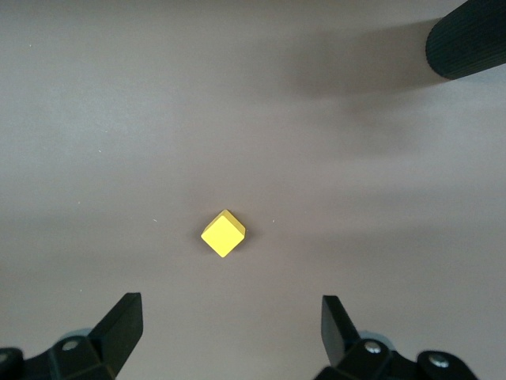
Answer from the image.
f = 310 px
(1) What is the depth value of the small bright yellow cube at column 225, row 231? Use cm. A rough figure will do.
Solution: I'd estimate 46 cm.
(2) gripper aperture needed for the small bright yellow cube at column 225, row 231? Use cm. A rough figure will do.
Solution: About 6 cm.
